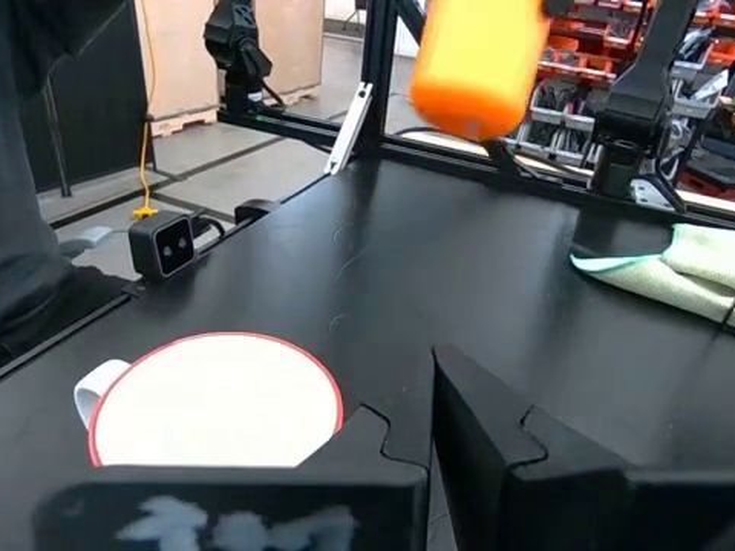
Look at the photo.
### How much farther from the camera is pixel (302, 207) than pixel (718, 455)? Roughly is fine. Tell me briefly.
The depth gap between pixel (718, 455) and the farther pixel (302, 207) is 259 mm.

